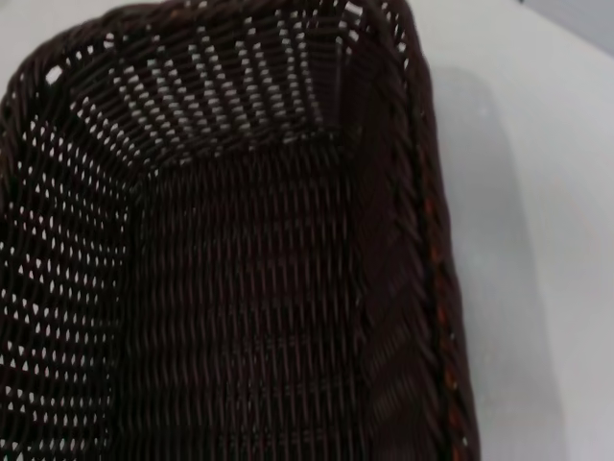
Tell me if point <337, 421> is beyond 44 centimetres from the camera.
No
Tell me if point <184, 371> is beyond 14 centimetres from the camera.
Yes
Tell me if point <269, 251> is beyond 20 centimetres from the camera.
Yes
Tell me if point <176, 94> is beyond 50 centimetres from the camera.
No
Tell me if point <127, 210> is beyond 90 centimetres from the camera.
No
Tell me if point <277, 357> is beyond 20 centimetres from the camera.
Yes
